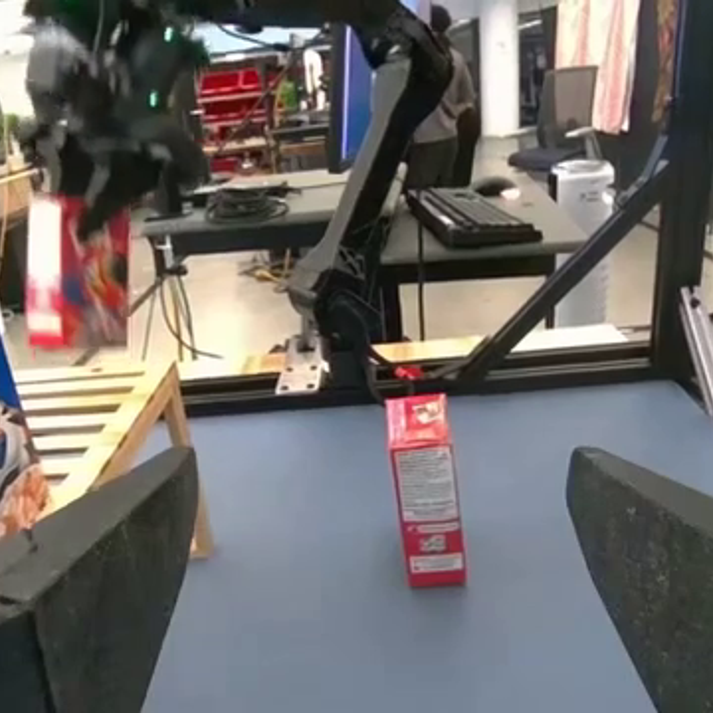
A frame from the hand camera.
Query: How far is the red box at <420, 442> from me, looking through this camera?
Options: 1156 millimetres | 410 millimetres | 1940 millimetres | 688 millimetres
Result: 410 millimetres
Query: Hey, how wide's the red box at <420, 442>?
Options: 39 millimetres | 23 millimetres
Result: 39 millimetres
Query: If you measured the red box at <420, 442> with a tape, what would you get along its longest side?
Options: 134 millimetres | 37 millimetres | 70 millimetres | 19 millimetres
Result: 134 millimetres
